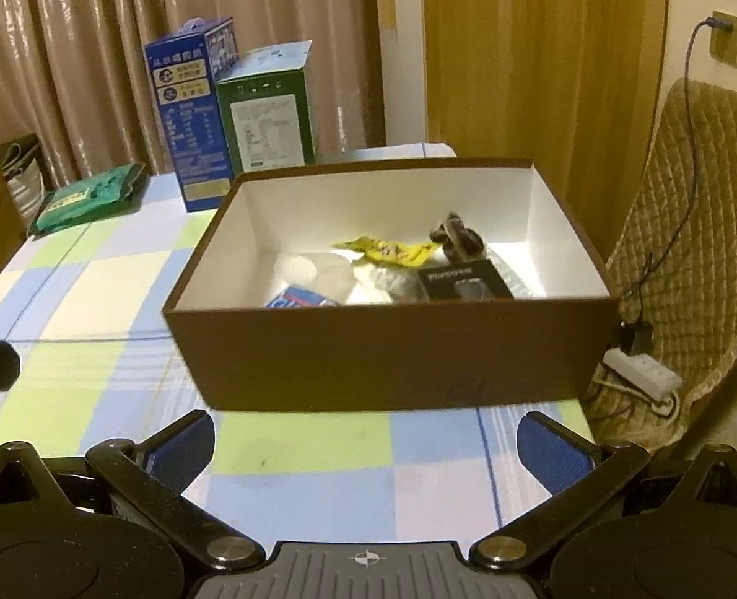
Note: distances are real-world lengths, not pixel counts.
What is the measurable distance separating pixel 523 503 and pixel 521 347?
11.8cm

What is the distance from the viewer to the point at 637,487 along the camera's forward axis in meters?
0.072

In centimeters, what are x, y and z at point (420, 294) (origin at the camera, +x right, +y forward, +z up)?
(5.2, 45.9, 0.5)

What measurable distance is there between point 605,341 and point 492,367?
0.092 m

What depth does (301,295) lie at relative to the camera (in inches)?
18.35

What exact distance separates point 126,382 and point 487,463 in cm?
35.8

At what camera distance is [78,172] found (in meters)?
1.525

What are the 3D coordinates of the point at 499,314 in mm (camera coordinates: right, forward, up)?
(89, 307, -10)

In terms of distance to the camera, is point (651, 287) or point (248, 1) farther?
point (248, 1)

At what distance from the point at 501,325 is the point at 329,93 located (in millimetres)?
1384

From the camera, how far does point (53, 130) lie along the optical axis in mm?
1371

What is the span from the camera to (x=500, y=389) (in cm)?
36.1

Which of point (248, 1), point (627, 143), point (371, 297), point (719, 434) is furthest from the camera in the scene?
point (248, 1)

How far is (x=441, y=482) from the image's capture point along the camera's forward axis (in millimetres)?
329

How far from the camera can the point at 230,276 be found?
46.9 centimetres

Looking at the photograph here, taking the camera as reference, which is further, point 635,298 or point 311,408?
point 635,298

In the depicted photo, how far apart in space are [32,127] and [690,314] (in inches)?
83.01

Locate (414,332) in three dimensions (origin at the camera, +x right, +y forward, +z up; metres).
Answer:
(0.032, 0.321, -0.023)

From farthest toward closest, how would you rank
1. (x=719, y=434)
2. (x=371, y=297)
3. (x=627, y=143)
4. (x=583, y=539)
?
(x=627, y=143)
(x=719, y=434)
(x=371, y=297)
(x=583, y=539)

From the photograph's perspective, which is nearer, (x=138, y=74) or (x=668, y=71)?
(x=668, y=71)

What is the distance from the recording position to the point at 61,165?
4.758 feet

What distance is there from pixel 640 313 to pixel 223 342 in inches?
29.28

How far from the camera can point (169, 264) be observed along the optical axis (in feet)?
1.928
